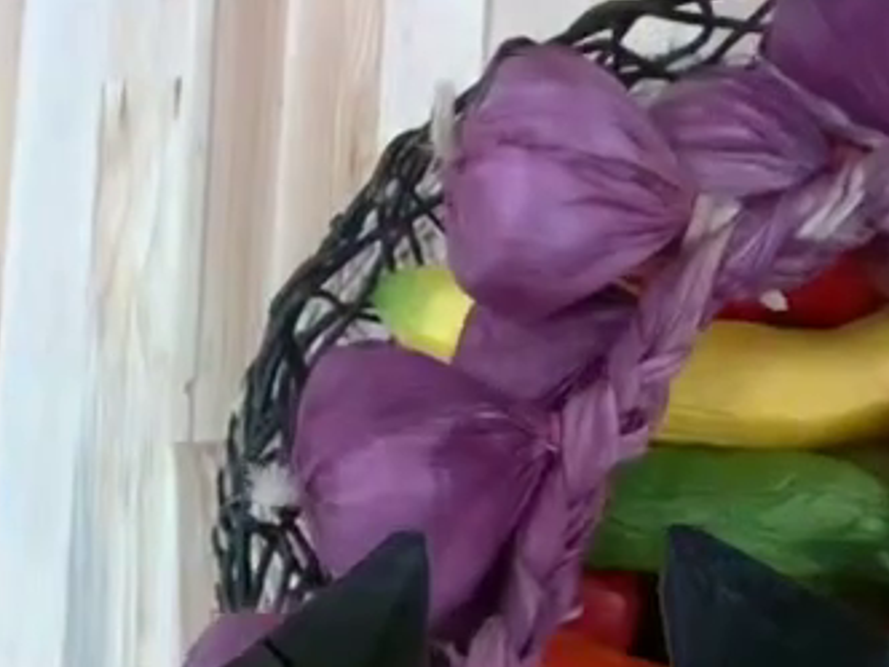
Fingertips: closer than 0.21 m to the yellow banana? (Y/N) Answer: Y
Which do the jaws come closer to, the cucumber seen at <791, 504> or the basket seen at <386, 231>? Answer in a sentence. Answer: From the fingertips, the nearer of the cucumber seen at <791, 504> and the basket is the cucumber.
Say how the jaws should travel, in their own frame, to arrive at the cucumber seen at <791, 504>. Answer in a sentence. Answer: The TCP reaches the cucumber seen at <791, 504> after a tool-frame translation of 0.073 m right, 0.041 m down and 0.104 m forward.
